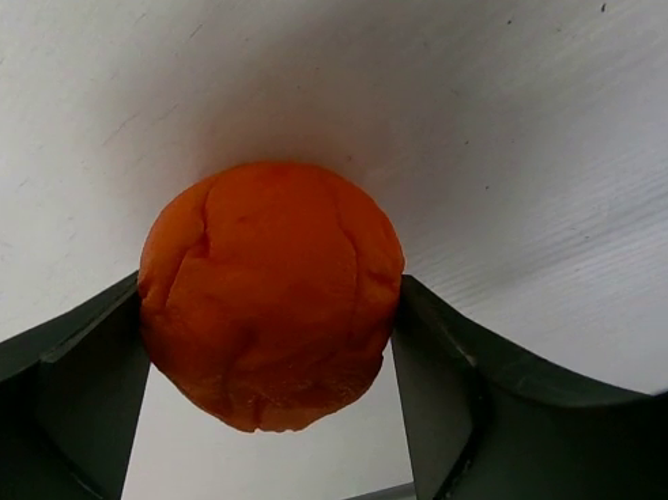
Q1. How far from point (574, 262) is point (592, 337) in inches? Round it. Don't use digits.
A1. two inches

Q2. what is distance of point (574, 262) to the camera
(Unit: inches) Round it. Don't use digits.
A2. seven inches

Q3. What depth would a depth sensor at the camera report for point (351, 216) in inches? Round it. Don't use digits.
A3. five inches

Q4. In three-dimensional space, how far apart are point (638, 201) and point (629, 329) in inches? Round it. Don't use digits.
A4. three inches

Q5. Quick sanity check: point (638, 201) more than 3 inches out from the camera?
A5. yes

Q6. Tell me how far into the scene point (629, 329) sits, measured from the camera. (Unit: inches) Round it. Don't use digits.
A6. eight inches

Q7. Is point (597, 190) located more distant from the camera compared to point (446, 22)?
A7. yes

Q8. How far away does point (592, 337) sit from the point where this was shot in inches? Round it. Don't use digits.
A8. eight inches

